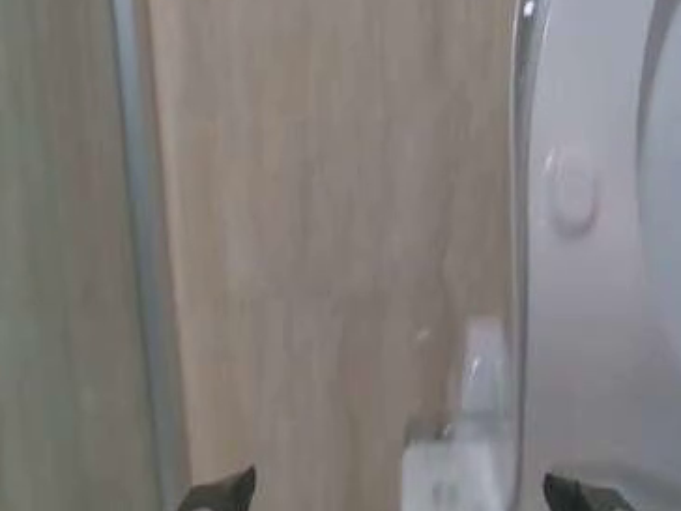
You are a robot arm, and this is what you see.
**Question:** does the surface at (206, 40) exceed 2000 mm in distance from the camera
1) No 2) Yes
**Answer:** 1)

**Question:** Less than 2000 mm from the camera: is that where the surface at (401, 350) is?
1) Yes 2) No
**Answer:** 1)

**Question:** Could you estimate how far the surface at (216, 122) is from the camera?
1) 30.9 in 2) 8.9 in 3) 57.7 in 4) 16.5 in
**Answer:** 1)

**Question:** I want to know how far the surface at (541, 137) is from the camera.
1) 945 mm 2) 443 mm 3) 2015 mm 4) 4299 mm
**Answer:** 2)

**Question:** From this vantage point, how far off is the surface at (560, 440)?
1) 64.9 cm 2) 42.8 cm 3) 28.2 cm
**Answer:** 2)

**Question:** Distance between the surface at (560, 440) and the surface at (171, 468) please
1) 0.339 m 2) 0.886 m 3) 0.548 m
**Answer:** 3)

